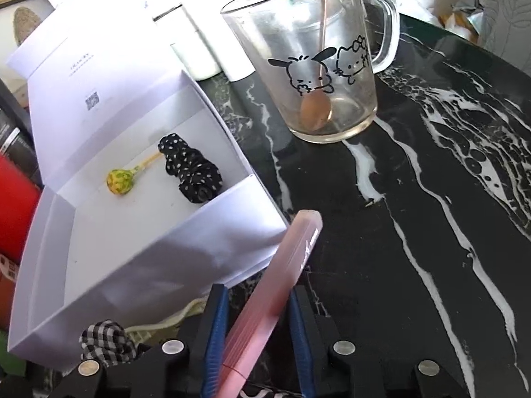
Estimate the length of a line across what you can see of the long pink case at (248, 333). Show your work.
Actual span: about 1.5 cm
Opposite edges: (233, 324), (266, 343)
Apparent span = sqrt((266 - 233)^2 + (343 - 324)^2) = 38 px
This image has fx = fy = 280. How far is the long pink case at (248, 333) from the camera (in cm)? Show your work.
Distance = focal length * actual span / apparent span = 280 * 1.5 / 38 = 11.1 cm
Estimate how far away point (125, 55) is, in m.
0.27
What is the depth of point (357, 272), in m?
0.13
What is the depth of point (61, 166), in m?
0.28
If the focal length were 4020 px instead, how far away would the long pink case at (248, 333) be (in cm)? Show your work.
Distance = focal length * actual span / apparent span = 4020 * 1.5 / 38 = 158.7 cm
